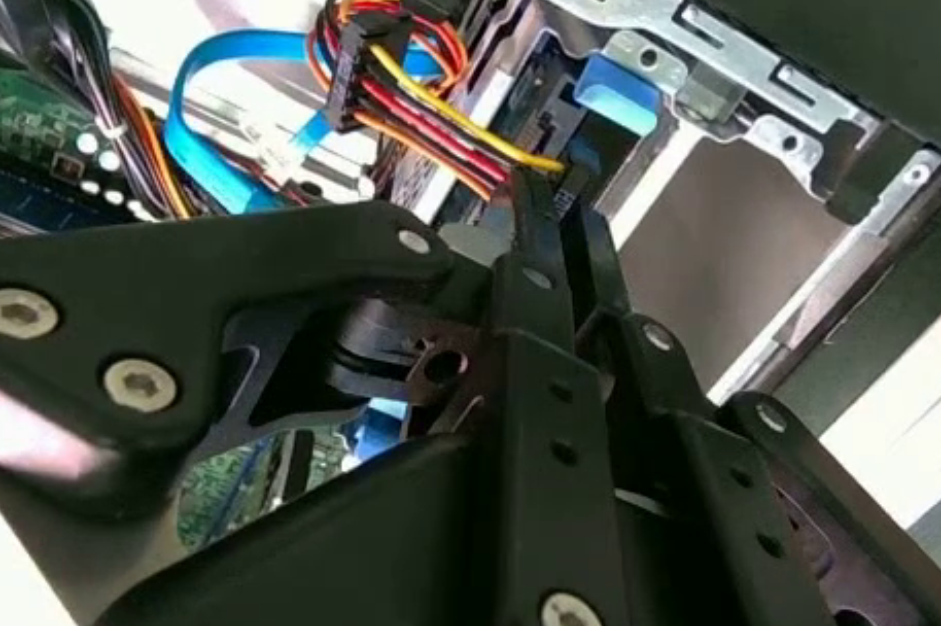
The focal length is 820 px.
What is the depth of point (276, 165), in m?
0.274
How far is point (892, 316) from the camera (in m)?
0.172
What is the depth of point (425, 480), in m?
0.084
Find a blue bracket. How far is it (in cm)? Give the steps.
Pixel: (612, 106)
Opposite edges: (582, 76), (657, 115)
Size in the image = sqrt((657 - 582)**2 + (115 - 76)**2) = 85 px
Physical size ~ 1.6 cm
Depth = focal length * physical size / size in the image = 820 * 1.6 / 85 = 15.4 cm
